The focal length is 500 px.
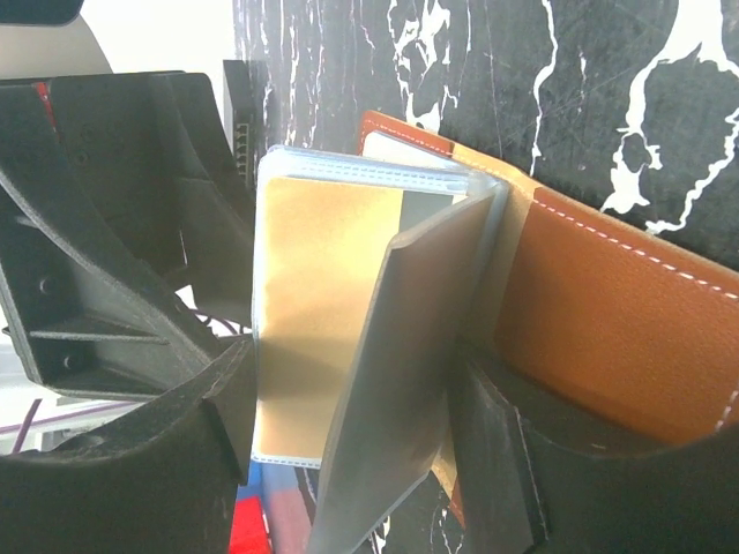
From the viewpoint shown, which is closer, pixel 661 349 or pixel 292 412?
pixel 661 349

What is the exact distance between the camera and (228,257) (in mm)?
202

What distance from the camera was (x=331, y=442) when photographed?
0.11m

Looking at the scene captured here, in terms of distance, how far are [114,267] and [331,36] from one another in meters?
0.18

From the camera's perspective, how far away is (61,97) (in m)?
0.16

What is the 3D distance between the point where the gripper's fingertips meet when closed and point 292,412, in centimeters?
2.4

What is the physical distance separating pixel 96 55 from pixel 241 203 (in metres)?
0.08

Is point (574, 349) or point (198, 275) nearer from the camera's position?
point (574, 349)

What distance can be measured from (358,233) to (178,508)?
7.3cm

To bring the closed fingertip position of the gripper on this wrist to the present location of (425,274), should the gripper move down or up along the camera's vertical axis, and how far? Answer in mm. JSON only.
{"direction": "up", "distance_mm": 20}

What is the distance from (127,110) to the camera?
0.18 m

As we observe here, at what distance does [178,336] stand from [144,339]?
0.01 meters

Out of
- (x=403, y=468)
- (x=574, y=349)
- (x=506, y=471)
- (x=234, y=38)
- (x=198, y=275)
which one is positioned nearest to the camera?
(x=506, y=471)

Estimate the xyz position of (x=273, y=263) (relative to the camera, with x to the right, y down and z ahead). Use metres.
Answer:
(-0.025, -0.003, 0.129)

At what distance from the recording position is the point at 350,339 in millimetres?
132

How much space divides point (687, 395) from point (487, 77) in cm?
9.5

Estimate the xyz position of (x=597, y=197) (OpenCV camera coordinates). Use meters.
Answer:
(0.048, -0.017, 0.107)

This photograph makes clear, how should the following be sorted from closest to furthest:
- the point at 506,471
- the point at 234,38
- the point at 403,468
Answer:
the point at 506,471 < the point at 403,468 < the point at 234,38

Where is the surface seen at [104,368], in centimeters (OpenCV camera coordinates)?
(-9.5, 3.3, 17.7)

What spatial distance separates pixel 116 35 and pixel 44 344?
2.198 feet

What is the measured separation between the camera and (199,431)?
85mm

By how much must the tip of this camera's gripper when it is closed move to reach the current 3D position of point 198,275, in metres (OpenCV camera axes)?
(-0.065, -0.020, 0.067)

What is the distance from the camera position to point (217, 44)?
0.72 metres

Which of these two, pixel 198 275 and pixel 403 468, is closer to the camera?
pixel 403 468

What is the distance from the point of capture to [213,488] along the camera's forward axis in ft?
0.30

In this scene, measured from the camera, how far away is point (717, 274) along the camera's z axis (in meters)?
0.08

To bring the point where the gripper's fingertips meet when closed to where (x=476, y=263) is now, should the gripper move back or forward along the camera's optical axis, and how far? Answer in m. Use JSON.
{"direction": "back", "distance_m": 0.018}
